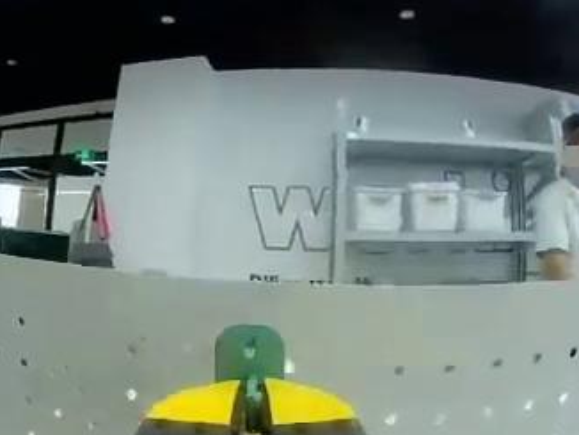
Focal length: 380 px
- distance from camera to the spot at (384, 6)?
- About 2.22 metres.
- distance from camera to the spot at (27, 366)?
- About 0.17 metres.
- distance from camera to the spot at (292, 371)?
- About 0.16 metres.
